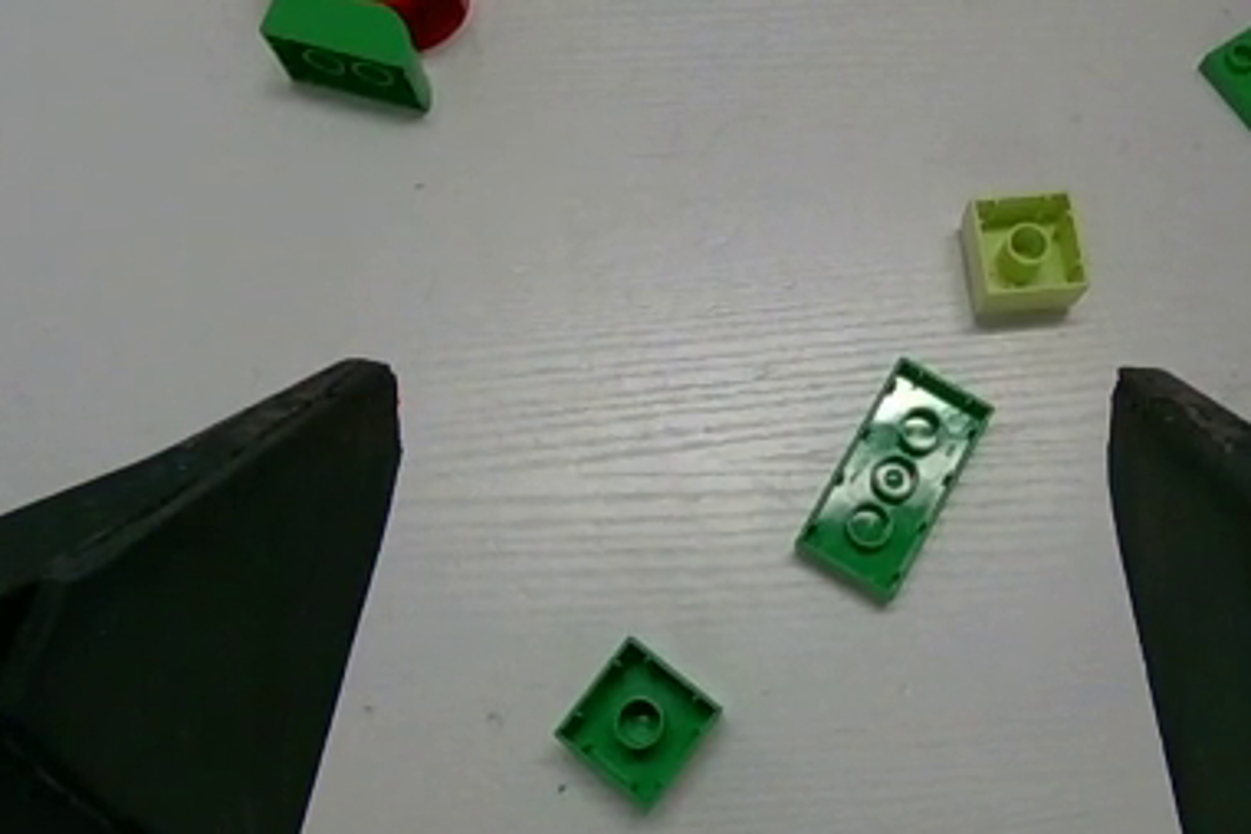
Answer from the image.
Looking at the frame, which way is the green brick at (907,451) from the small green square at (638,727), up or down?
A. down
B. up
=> B.
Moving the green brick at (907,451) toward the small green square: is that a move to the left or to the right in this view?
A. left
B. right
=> A.
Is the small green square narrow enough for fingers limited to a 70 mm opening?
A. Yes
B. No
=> A.
